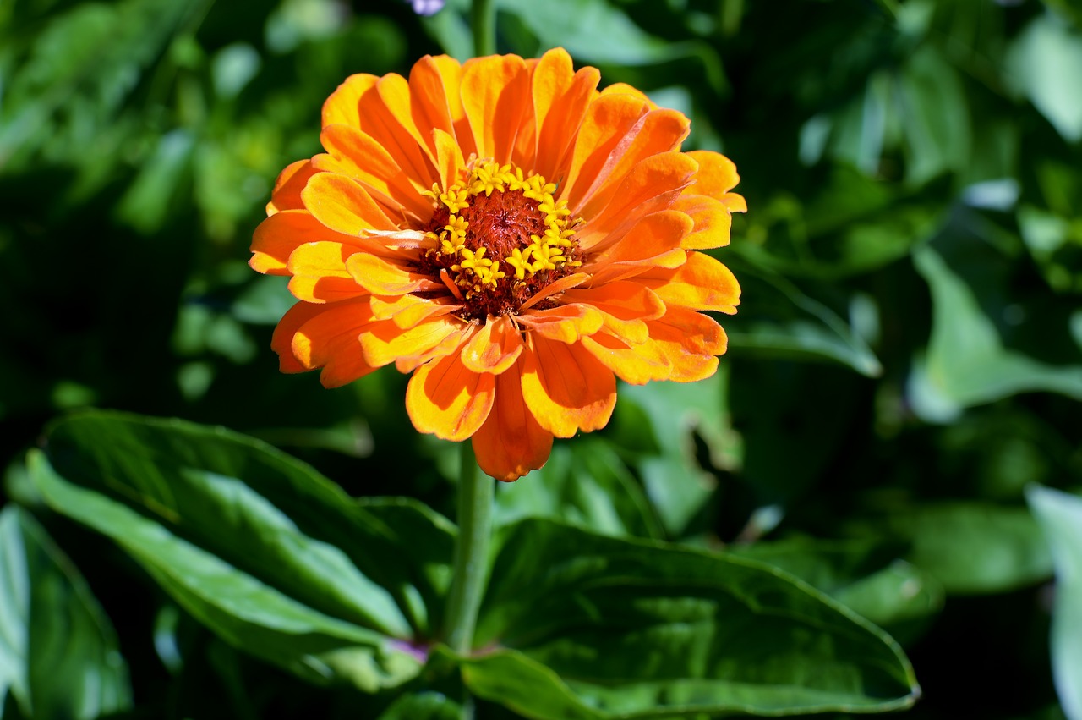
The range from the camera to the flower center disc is 22.3 cm.
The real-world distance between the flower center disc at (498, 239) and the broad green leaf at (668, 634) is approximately 6.9 cm.
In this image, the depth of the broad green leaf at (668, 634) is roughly 24.7 cm.
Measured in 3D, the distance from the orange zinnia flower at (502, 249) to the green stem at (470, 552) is 4.3 cm.
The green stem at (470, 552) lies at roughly 22.3 cm from the camera.
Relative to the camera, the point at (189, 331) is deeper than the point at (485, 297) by 10.0 cm.
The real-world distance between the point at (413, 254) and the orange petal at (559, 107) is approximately 2.9 cm.
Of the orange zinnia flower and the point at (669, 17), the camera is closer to the orange zinnia flower.
